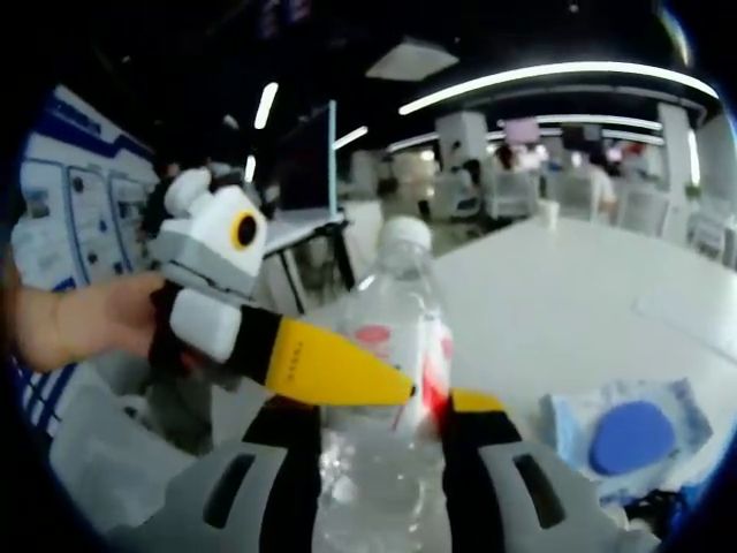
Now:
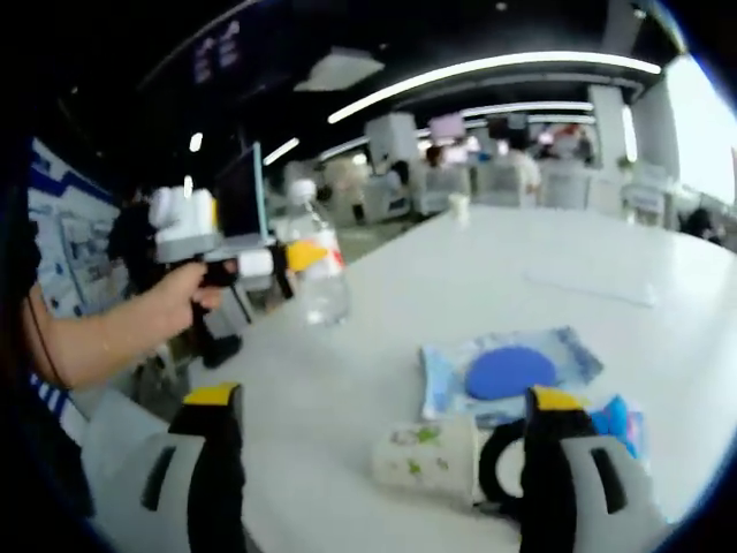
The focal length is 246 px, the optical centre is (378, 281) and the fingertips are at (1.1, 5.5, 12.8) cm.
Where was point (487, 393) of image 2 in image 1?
[614, 466]
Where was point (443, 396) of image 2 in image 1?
[567, 469]
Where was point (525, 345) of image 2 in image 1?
[649, 400]
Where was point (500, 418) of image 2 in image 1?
[620, 499]
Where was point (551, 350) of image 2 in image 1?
[670, 409]
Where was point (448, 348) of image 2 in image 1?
[574, 398]
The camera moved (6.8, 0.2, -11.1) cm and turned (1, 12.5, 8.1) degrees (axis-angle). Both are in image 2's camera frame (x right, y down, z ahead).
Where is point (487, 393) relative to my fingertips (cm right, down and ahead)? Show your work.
Same point in image 1: (614, 466)
Lens distortion: too large to triangulate
Depth: about 22.4 cm
Right of the camera: about 11.7 cm
Down from the camera: about 11.9 cm
From the fingertips = (right, down, depth) - fingertips = (11.7, 11.9, 22.4) - (1.1, 5.5, 12.8) = (10.6, 6.4, 9.6) cm
If I closed now, would that point be between the fingertips? no
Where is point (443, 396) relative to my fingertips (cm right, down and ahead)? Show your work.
Same point in image 1: (567, 469)
Lens distortion: too large to triangulate
Depth: about 23.8 cm
Right of the camera: about 7.1 cm
Down from the camera: about 12.5 cm
From the fingertips = (right, down, depth) - fingertips = (7.1, 12.5, 23.8) - (1.1, 5.5, 12.8) = (6.0, 7.0, 11.0) cm
If I closed now, would that point be between the fingertips? no
